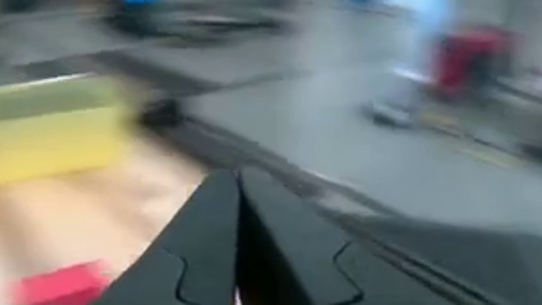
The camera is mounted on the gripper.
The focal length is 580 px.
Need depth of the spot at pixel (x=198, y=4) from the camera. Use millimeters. In this image, the depth of the spot at pixel (x=198, y=4) is roughly 4659 mm.
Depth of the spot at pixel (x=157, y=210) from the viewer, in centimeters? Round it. Along the camera's viewing axis, the spot at pixel (x=157, y=210) is 54 cm out.
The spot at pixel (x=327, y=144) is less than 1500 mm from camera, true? no
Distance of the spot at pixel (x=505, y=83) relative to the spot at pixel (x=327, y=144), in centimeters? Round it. The distance of the spot at pixel (x=327, y=144) from the spot at pixel (x=505, y=83) is about 121 cm.
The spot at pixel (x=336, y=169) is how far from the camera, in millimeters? The depth of the spot at pixel (x=336, y=169) is 2787 mm.
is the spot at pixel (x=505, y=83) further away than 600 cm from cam no
